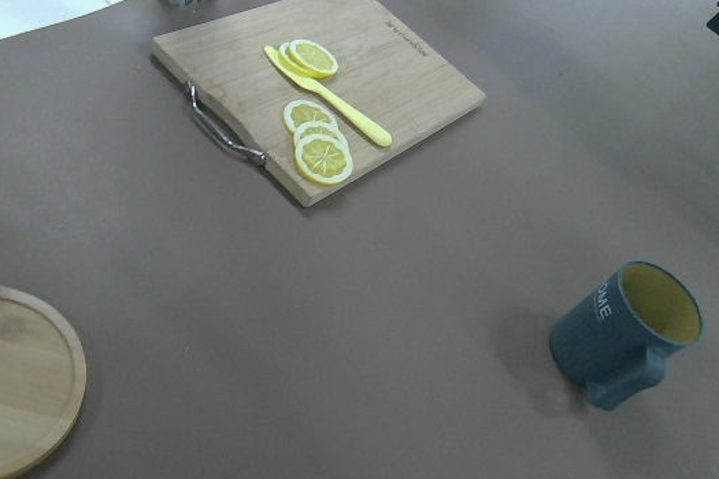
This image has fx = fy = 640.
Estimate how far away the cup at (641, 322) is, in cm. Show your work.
True span ≈ 12.1 cm
Edges: (574, 381), (684, 286)
Span in the image = √((684 − 574)² + (381 − 286)²) = 145 px
Depth = focal length × true span / span in the image = 640 × 12.1 / 145 = 53.4 cm
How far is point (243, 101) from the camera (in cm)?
62.7
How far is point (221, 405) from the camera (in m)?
0.459
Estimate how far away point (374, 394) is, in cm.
50.4
